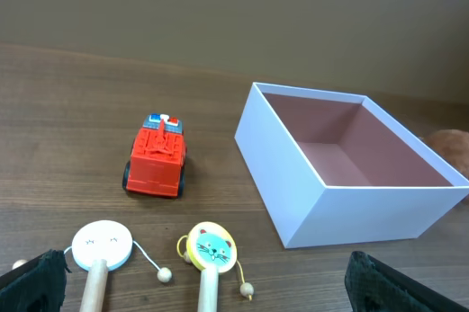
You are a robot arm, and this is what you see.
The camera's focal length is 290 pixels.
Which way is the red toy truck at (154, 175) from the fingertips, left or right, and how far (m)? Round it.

left: 0.05 m

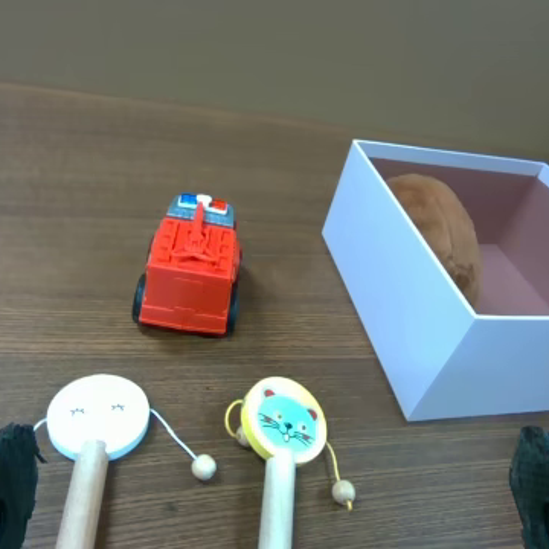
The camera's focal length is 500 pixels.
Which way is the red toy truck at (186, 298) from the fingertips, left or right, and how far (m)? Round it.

left: 0.05 m

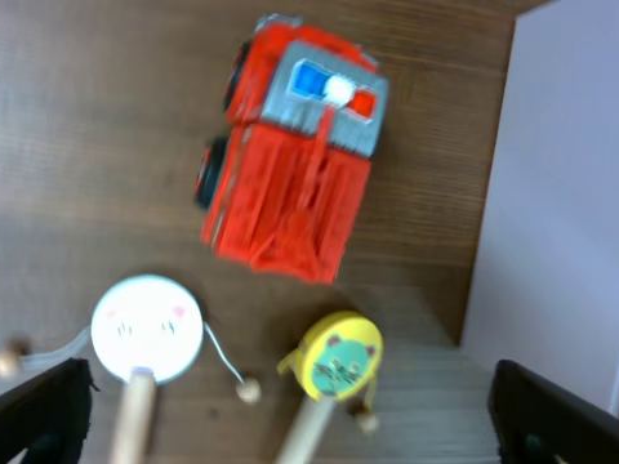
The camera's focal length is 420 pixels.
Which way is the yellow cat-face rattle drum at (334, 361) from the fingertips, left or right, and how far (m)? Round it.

right: 0.02 m

